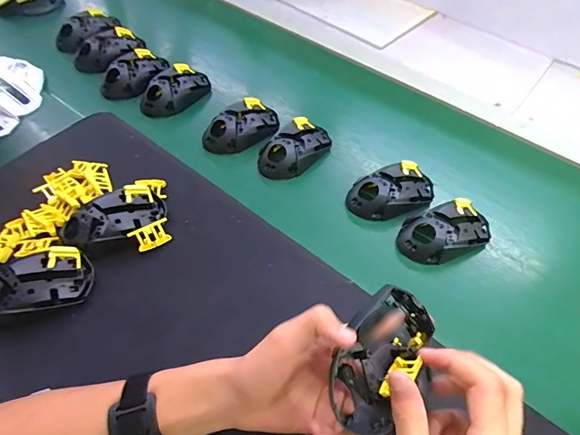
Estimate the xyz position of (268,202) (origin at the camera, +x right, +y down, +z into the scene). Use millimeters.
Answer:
(-29, -19, 537)

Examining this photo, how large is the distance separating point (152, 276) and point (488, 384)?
0.35 m

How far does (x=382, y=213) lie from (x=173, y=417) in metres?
0.32

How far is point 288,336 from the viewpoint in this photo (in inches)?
10.69

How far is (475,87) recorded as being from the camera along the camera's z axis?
679 millimetres

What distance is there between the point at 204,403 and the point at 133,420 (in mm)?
53

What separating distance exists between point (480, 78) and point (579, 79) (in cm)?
19.3

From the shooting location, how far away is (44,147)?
0.55 m

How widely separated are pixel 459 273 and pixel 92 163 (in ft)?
1.58

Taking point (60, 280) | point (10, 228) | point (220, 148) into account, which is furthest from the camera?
point (220, 148)

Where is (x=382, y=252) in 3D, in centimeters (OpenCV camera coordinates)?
(11.7, 4.4, 48.4)

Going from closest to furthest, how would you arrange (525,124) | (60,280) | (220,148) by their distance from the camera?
(60,280), (220,148), (525,124)

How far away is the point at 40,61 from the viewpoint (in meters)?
0.67

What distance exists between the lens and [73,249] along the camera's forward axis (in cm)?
42.5

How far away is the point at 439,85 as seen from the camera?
65.6 centimetres

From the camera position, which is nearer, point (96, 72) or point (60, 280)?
point (60, 280)

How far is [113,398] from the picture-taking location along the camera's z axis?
0.30 metres

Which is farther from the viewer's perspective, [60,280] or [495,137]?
[495,137]

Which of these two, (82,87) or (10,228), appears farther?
(82,87)

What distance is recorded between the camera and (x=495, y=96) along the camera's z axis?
674 millimetres

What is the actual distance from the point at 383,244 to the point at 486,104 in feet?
1.16

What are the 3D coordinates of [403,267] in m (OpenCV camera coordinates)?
(0.141, 0.062, 0.473)

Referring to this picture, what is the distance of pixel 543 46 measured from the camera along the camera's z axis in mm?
776
